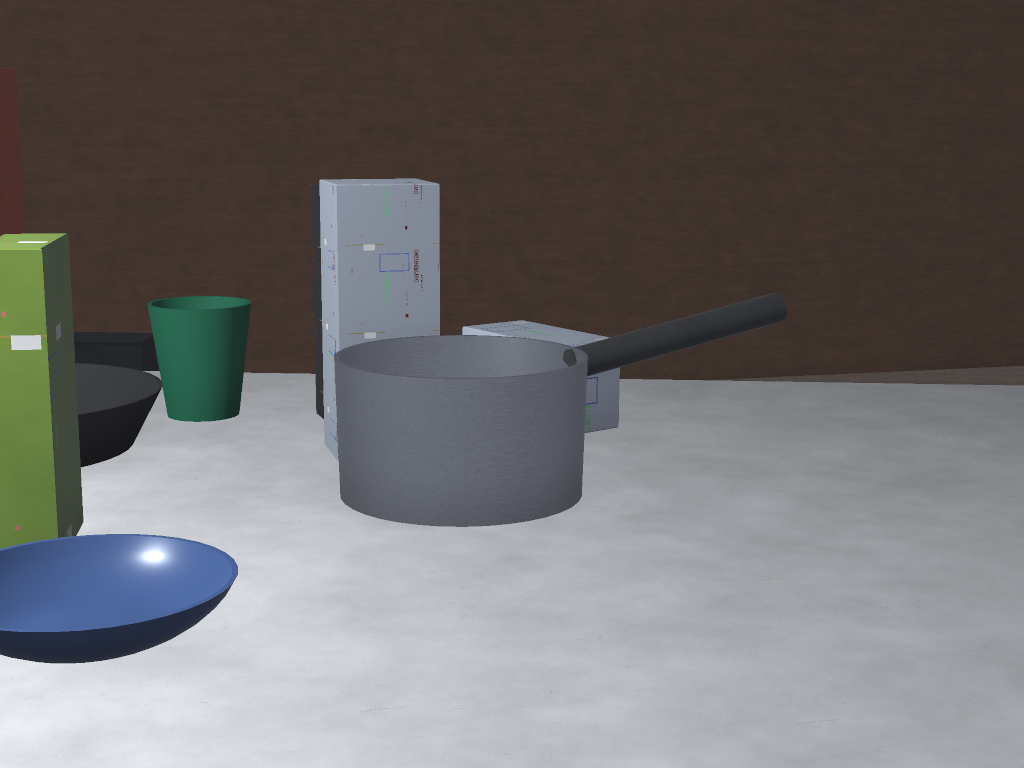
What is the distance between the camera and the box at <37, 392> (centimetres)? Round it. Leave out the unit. 80
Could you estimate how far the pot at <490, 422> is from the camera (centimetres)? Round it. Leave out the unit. 89
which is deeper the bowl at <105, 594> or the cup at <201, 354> cup
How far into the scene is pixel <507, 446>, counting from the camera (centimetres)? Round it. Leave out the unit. 90
